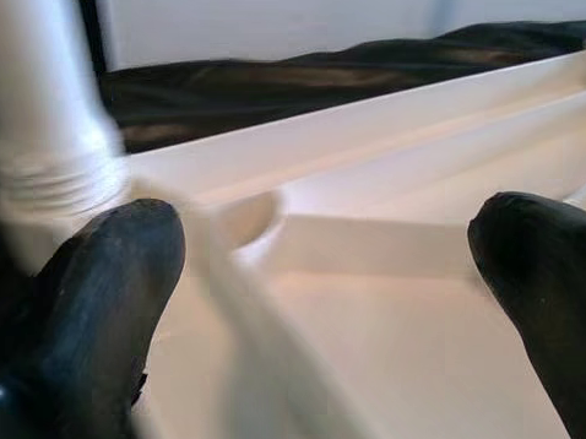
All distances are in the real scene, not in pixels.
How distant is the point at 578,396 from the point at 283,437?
0.106 meters

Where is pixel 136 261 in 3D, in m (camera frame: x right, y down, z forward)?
(-0.024, 0.007, 0.078)

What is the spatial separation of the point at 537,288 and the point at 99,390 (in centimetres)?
6.8

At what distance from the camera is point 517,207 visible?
89mm

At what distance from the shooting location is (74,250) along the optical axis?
0.071 metres

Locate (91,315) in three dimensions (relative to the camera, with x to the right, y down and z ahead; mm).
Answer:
(-25, 12, 63)

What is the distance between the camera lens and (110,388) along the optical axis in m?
0.068

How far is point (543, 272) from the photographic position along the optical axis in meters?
0.080

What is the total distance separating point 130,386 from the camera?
0.249ft

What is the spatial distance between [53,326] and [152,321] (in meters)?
0.027

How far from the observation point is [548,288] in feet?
0.257

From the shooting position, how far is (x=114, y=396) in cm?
7.0

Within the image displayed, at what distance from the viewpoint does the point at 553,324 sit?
7.7 centimetres

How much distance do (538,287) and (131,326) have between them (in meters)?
0.064

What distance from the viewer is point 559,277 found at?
0.076 metres

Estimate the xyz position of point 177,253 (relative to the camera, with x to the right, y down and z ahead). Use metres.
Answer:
(-0.023, 0.007, 0.098)
